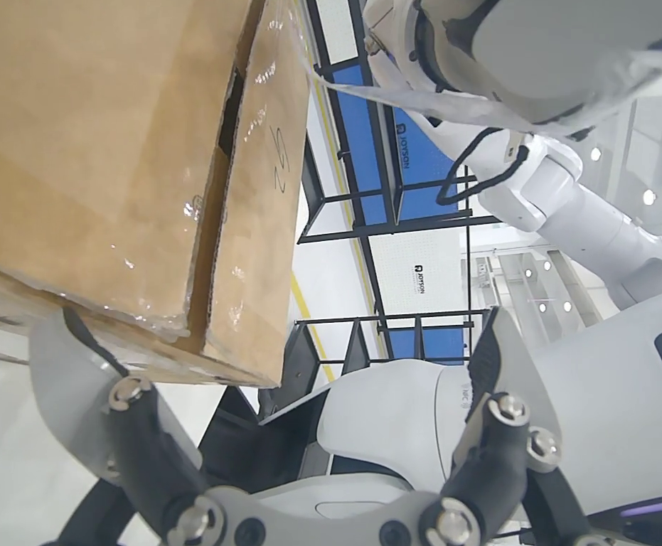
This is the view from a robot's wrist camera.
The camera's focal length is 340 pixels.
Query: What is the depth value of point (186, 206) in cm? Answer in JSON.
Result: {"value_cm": 14.6}
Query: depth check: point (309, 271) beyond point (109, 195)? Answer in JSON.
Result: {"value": true}
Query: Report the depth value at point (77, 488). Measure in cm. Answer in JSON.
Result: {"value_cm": 24.2}
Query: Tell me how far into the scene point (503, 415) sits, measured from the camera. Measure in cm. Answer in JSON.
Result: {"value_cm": 7.7}
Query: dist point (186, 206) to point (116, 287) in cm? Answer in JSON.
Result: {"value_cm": 5.0}
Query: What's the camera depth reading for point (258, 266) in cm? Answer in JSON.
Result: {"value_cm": 20.6}
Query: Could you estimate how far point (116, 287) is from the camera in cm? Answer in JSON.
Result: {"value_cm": 10.9}
